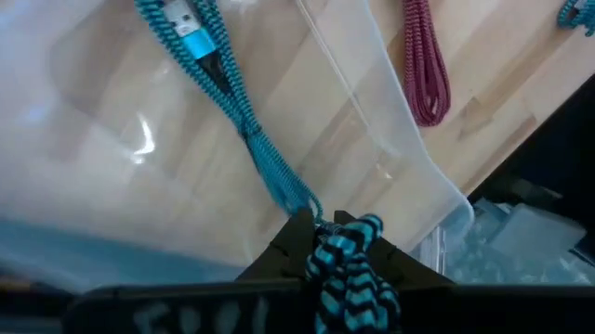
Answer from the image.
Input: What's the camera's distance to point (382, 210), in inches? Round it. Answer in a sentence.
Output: In camera coordinates, point (382, 210) has a depth of 10in.
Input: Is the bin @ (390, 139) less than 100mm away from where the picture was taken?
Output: no
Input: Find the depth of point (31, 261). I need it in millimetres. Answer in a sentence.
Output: The depth of point (31, 261) is 174mm.
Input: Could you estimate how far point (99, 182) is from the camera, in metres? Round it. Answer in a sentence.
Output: Seen from the camera, point (99, 182) lies at a depth of 0.16m.
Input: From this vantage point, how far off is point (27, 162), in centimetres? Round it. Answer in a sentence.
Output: Measured from the camera, point (27, 162) is 15cm away.
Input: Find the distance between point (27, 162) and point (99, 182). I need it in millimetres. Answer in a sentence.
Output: The direct distance between point (27, 162) and point (99, 182) works out to 31mm.
